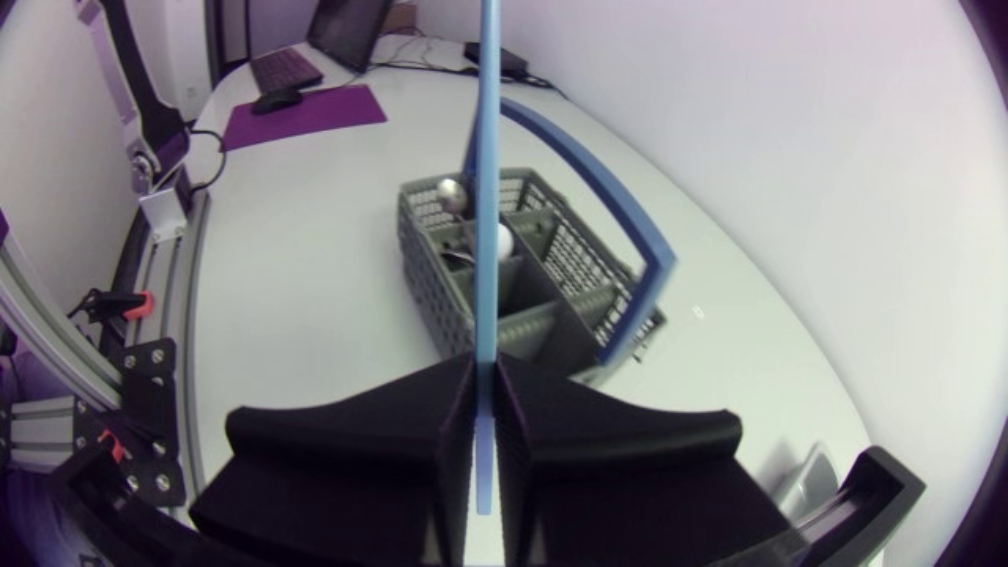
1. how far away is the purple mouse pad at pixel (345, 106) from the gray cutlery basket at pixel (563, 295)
67.0 cm.
